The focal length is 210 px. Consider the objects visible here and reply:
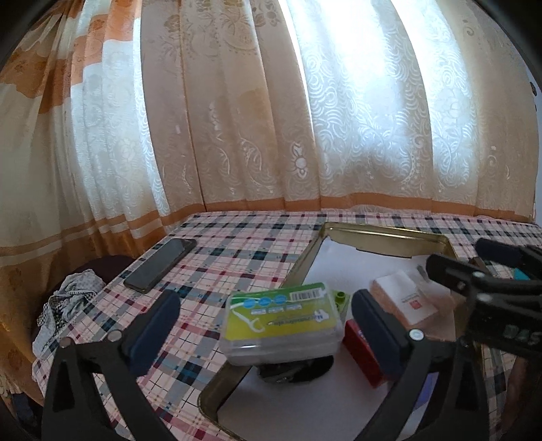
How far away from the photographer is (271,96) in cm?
35.8

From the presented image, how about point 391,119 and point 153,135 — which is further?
point 153,135

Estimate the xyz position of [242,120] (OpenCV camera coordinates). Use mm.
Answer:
(-51, -248, 413)

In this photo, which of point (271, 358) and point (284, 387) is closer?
point (271, 358)

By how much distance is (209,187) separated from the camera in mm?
528

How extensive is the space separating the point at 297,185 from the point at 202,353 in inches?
15.14

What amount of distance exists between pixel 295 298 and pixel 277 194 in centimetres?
37.8

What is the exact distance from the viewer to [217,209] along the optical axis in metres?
0.559

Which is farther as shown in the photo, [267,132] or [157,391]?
[267,132]

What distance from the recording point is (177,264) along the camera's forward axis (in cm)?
34.7

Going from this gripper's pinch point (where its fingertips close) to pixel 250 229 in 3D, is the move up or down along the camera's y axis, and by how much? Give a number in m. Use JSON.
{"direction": "up", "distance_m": 0.041}

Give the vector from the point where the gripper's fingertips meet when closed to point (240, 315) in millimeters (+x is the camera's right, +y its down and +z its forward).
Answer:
(-16, 22, 1)

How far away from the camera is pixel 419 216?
37.0cm

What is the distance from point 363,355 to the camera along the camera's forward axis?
0.135m

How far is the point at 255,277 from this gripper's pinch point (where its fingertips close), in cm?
16.3

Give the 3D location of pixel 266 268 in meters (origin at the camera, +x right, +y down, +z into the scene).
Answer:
(0.002, 0.054, 0.307)

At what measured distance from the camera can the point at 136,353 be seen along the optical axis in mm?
56

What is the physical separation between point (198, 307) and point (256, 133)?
0.370m

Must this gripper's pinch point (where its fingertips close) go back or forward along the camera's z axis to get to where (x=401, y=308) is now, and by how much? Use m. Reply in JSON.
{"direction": "forward", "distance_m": 0.028}

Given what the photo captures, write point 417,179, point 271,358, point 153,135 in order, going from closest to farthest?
point 271,358
point 417,179
point 153,135

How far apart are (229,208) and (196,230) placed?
11.9cm

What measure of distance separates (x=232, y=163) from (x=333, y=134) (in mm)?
246

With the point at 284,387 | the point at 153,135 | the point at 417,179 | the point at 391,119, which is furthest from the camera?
the point at 153,135

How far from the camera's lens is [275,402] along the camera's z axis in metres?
0.124

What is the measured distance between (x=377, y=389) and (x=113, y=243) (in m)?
1.010

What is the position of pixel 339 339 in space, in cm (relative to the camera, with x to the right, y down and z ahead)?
(4.6, 6.7, 11.1)

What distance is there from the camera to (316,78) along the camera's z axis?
0.310m
